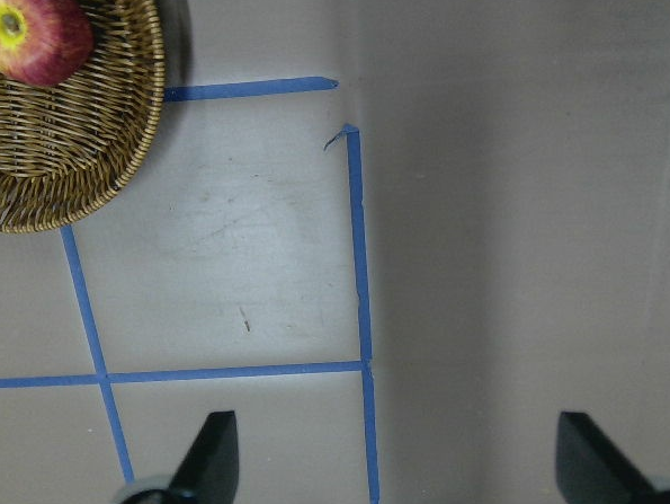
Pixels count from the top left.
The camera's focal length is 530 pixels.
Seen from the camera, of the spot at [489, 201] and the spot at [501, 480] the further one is the spot at [501, 480].
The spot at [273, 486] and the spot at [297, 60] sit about 39.4 cm from each other.
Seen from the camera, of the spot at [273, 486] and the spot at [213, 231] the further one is the spot at [273, 486].
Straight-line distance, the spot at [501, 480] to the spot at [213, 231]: 36.1 cm.
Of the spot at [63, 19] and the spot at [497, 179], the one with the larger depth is the spot at [497, 179].
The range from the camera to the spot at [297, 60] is 37.9 cm.
